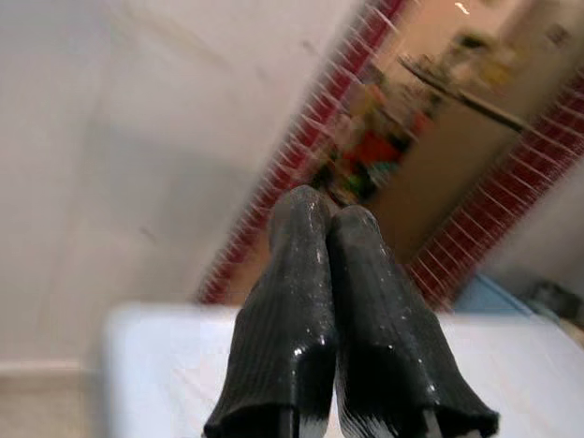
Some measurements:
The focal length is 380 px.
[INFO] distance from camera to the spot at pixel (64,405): 0.830 metres
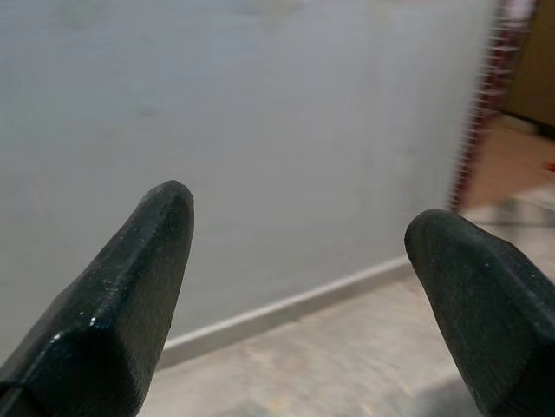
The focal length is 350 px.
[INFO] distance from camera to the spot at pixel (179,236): 0.084 metres
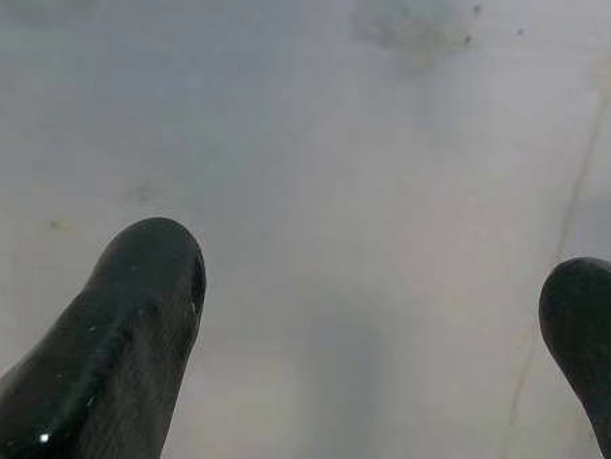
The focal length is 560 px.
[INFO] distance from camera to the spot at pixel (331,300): 0.584 metres
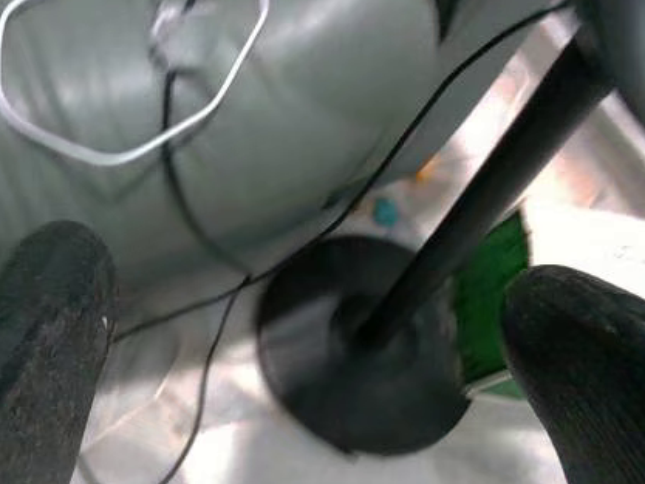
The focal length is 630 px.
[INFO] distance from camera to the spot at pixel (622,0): 0.184 metres
